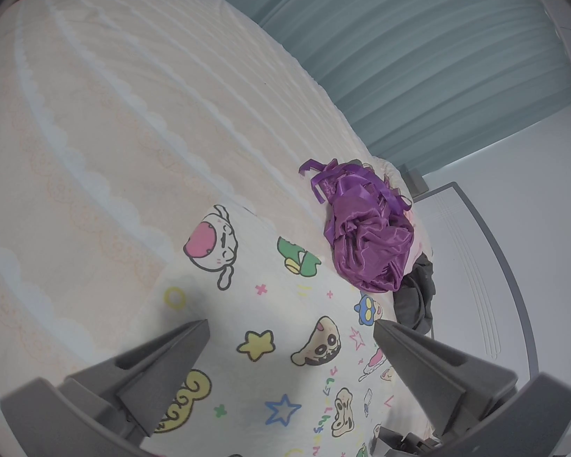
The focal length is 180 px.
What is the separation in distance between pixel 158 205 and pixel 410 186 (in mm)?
1615

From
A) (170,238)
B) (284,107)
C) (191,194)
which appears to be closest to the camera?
(170,238)

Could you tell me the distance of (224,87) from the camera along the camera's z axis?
0.720 feet

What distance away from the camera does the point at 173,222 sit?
0.383ft

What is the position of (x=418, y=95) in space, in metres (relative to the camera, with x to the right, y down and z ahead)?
(0.920, -0.945, 0.908)

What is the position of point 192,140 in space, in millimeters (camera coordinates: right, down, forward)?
(-87, -84, 151)

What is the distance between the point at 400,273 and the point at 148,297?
0.339m

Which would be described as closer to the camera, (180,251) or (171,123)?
(180,251)

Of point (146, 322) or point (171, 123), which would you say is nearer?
point (146, 322)

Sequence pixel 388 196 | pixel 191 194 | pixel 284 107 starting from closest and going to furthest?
pixel 191 194
pixel 388 196
pixel 284 107

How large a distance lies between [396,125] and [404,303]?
135.0 centimetres

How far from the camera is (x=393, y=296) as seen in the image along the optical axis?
0.384 m

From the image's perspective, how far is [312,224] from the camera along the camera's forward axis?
0.239 metres

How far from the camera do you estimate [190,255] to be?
11.7 cm

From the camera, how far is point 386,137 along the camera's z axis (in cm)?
122.7

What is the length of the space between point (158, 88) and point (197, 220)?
156mm

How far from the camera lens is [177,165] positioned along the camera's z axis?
0.133 meters

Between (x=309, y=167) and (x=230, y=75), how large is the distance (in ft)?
0.688

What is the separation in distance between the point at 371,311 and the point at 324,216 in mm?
150

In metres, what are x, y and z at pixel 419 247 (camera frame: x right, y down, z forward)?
(0.364, 0.048, 0.418)

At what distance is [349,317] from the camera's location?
15.9 centimetres

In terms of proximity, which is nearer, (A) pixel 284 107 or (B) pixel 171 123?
(B) pixel 171 123

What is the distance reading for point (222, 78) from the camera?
0.226 metres
